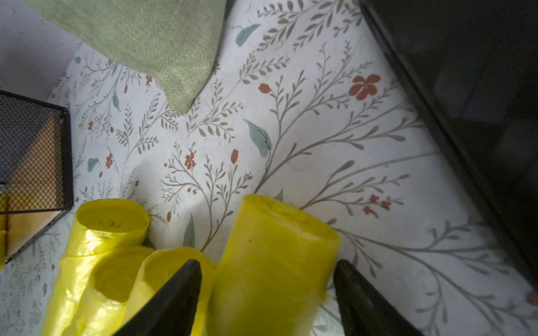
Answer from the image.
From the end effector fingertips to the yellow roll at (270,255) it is 2.7 cm.
